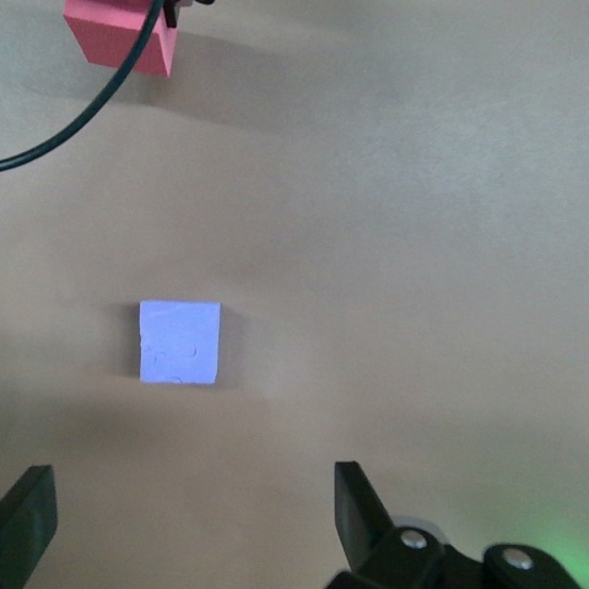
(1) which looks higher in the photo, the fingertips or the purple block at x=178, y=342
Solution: the purple block at x=178, y=342
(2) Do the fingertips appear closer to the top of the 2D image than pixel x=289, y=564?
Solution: yes
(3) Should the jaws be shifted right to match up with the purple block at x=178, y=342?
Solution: no
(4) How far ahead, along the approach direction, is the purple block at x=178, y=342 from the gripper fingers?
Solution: around 20 cm
